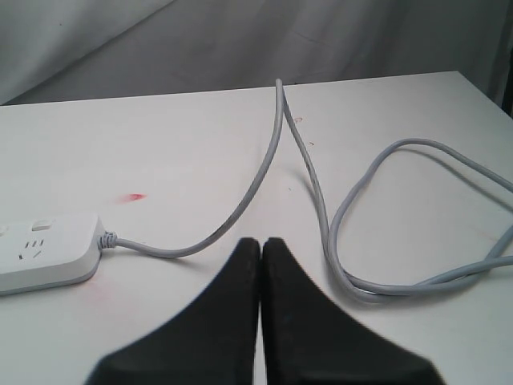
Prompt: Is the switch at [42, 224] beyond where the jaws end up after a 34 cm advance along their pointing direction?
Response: no

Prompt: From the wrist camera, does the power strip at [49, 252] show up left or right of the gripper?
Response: The power strip at [49, 252]? left.

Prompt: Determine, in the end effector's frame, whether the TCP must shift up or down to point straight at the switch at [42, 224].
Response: It's down in the gripper's frame.

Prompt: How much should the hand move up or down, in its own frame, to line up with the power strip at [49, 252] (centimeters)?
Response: Shift 10.5 cm down.

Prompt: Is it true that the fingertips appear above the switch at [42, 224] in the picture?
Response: No.

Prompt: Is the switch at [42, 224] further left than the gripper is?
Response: yes

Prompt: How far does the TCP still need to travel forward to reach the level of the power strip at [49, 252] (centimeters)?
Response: 19.7 cm from the fingertips.

